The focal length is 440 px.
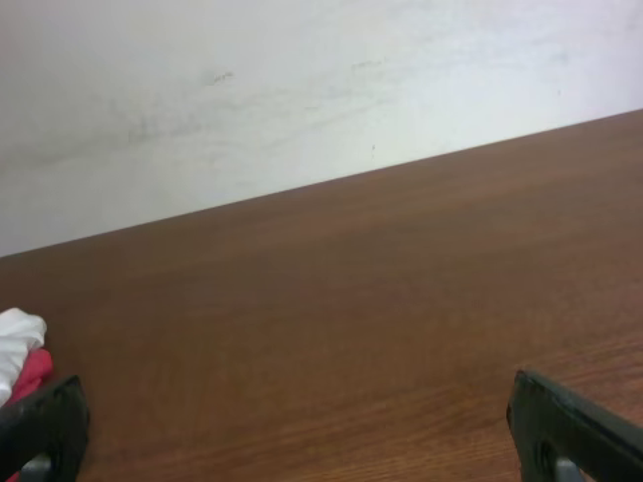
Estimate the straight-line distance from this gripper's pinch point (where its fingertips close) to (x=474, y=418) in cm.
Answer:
21.5

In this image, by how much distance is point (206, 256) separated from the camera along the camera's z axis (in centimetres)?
50.5

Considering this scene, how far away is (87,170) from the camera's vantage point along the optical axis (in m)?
0.58

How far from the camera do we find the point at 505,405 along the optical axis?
10.84 inches

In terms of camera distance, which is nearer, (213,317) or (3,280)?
(213,317)

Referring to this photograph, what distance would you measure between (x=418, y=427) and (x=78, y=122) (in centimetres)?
54.1

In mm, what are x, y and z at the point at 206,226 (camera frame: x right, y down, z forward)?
(-153, -19, 573)

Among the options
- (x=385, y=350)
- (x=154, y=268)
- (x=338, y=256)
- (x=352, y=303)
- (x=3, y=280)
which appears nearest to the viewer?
(x=385, y=350)

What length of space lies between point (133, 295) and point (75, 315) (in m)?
0.06

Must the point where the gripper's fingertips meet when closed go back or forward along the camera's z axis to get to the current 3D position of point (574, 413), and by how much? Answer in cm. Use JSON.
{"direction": "back", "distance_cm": 1.9}

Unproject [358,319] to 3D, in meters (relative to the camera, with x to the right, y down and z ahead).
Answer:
(0.030, 0.066, 0.367)

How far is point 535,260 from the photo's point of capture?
391mm

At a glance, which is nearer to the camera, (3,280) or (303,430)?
(303,430)

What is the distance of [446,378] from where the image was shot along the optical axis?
0.30 m

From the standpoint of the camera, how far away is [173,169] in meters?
0.60

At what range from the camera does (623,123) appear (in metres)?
0.61

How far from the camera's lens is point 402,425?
0.28 m

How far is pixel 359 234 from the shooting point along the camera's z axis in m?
0.48

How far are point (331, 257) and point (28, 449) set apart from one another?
0.39 m

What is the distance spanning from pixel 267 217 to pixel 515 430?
0.49 meters

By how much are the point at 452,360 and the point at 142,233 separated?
17.85 inches

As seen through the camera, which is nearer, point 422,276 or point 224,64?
point 422,276

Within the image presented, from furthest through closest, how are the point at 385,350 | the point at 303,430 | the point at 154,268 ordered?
1. the point at 154,268
2. the point at 385,350
3. the point at 303,430

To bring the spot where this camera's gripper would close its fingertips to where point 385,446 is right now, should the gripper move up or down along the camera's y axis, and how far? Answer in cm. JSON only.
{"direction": "down", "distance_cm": 9.1}

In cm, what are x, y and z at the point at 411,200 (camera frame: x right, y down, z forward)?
(10.8, -4.9, 53.1)

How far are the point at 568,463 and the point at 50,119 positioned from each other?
640 mm

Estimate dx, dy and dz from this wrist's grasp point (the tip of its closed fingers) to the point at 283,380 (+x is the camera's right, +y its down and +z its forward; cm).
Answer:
(-2.4, 7.0, 22.8)
